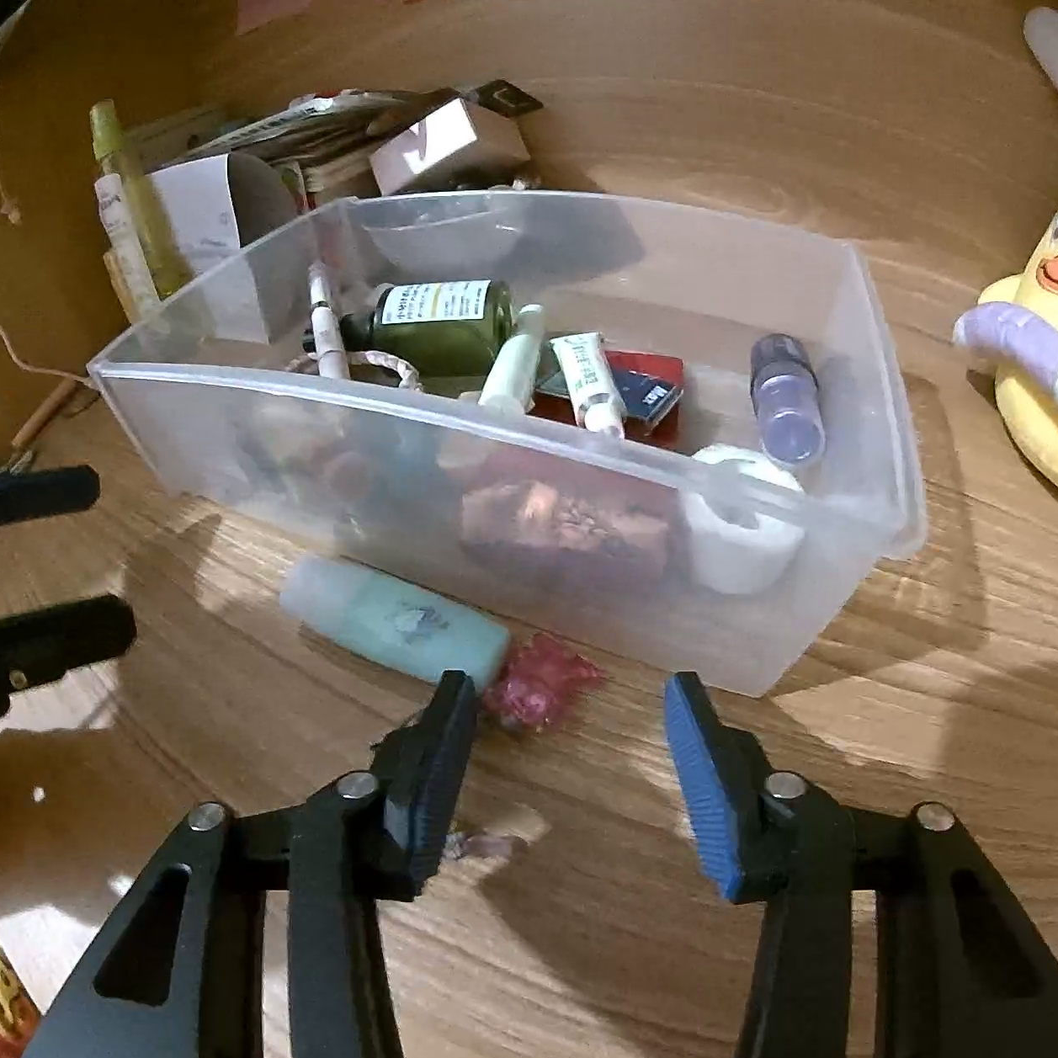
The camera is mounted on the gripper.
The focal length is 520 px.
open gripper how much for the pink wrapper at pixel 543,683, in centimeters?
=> 2.7 centimeters.
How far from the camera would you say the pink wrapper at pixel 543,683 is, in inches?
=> 5.1 inches.
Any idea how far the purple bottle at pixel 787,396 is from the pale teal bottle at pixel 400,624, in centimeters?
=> 12.9 centimeters.
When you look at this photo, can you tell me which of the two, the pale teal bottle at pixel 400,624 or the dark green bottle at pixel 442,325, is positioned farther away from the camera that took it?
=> The dark green bottle.
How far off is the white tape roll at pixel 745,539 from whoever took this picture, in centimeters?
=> 8.4 centimeters.
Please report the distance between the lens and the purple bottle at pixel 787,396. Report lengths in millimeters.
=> 143 millimeters.
